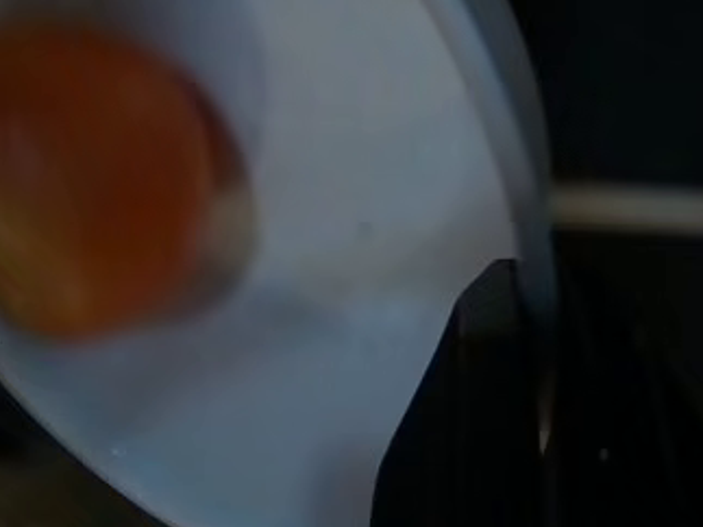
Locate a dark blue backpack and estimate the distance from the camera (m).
dark blue backpack not visible
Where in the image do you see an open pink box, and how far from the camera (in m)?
open pink box not visible
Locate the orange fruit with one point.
[59, 175]
